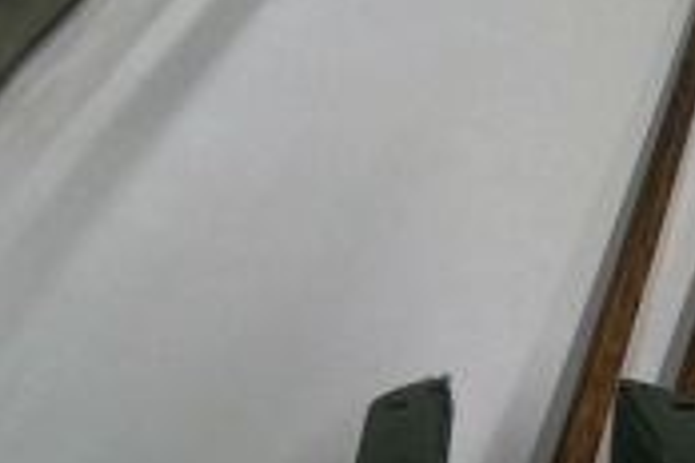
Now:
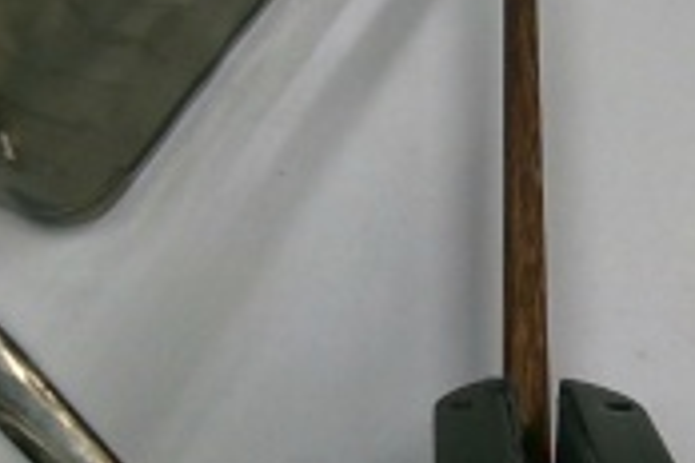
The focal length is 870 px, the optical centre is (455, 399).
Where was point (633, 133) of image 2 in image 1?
[426, 172]
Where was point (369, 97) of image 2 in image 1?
[165, 125]
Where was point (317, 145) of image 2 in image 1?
[107, 171]
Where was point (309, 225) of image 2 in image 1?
[92, 253]
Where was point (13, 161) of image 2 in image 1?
out of view
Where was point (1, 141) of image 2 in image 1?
out of view
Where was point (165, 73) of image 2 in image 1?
out of view
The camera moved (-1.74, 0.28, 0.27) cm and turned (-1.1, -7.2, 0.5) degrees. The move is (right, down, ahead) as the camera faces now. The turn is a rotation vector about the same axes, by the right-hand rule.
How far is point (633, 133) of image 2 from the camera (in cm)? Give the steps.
Match in image 1: (426, 172)
Lens distortion: small
Corrected for the turn = (426, 172) rotated by (1.1, 7.2, -0.5) degrees = (534, 153)
Disparity in x = 534 - 633 = -99 px
Pixels from centre = 534 - 455 = 79 px
Depth = (focal length * move right - pixels from centre * move ahead) / disparity = (870 * (-1.74) - 79 * 0.27) / (-99) = (-1513.8 - 21.33) / (-99) = -1535.13 / (-99) = 15.5 cm
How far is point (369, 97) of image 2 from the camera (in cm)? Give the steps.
Match in image 1: (165, 125)
Lens distortion: small
Corrected for the turn = (165, 125) rotated by (1.1, 7.2, -0.5) degrees = (278, 118)
Disparity in x = 278 - 369 = -91 px
Pixels from centre = 278 - 455 = -177 px
Depth = (focal length * move right - pixels from centre * move ahead) / disparity = (870 * (-1.74) - (-177) * 0.27) / (-91) = (-1513.8 - (-47.79)) / (-91) = -1466.01 / (-91) = 16.1 cm
